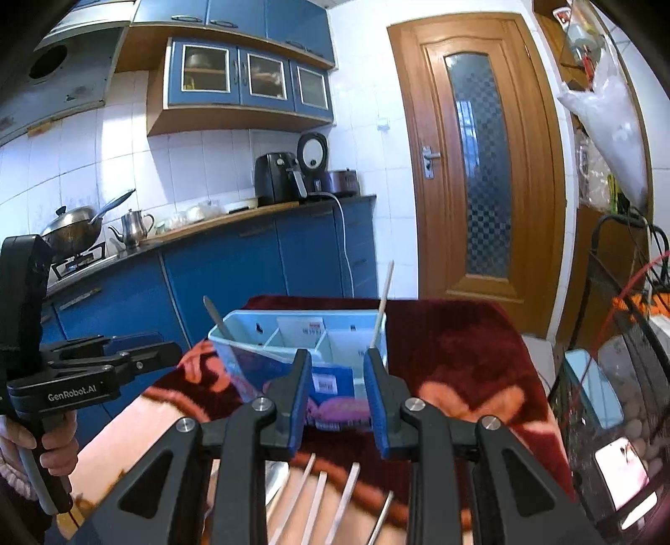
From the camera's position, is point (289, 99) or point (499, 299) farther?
point (499, 299)

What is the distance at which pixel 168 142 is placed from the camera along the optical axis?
91.2 cm

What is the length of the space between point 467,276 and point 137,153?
184.6 centimetres

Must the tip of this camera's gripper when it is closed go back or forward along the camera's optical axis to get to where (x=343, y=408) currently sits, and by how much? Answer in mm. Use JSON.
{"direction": "forward", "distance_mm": 94}

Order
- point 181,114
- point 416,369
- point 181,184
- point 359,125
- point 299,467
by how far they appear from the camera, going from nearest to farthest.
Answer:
point 299,467, point 416,369, point 181,114, point 181,184, point 359,125

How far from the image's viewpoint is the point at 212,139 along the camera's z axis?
1.106 meters

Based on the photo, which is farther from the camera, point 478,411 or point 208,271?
point 208,271

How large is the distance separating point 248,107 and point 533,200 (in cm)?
146.8

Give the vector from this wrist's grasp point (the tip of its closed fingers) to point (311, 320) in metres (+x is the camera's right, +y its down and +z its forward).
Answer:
(-0.028, -0.004, 0.146)

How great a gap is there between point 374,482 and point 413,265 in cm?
145.8

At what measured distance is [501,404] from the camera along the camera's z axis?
0.240 m

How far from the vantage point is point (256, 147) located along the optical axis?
4.374 ft

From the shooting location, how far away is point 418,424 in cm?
7.0

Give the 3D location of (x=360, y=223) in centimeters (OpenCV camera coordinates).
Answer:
(14.4, -39.0, 145.7)

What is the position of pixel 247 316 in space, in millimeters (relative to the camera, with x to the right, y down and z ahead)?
(-109, 32, 304)

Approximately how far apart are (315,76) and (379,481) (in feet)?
6.043

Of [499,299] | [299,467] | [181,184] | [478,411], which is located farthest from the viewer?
[499,299]

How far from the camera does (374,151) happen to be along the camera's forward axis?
1.383m

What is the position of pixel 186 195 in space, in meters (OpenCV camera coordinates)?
(-0.754, -0.481, 1.069)

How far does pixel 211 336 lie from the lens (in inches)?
10.37

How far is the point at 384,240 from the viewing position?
1.583 m

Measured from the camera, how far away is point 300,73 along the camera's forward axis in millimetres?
1104

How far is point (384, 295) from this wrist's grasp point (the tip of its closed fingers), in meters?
0.123

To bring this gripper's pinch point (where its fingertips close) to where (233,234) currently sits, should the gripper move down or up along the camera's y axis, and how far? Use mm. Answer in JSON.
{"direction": "up", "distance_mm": 229}

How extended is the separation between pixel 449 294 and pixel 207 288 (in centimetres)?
126.8

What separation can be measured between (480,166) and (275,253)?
109.8cm
